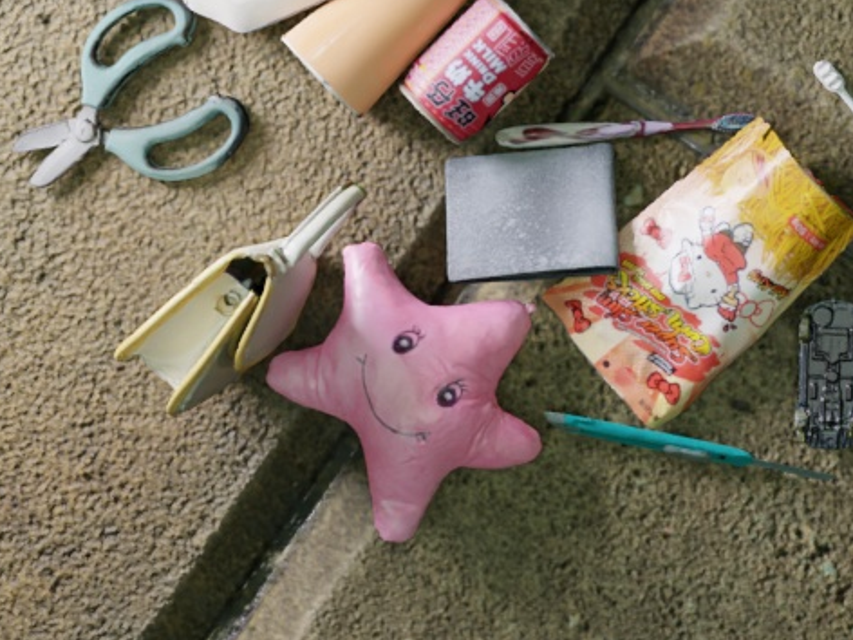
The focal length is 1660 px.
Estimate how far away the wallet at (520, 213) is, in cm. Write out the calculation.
Endpoints: (445, 213), (616, 213)
Physical size ≈ 11.9 cm
Size in the image = 616 - 445 = 171 px
Distance = focal length * physical size / size in the image = 1660 * 11.9 / 171 = 115.5 cm
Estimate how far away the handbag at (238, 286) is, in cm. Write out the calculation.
Endpoints: (153, 373), (364, 191)
Physical size ≈ 18.5 cm
Size in the image = sqrt((364 - 153)^2 + (373 - 191)^2) = 279 px
Distance = focal length * physical size / size in the image = 1660 * 18.5 / 279 = 110.1 cm
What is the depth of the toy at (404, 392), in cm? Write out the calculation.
Endpoints: (351, 244), (516, 466)
Physical size ≈ 19.1 cm
Size in the image = sqrt((516 - 351)^2 + (466 - 244)^2) = 277 px
Distance = focal length * physical size / size in the image = 1660 * 19.1 / 277 = 114.5 cm
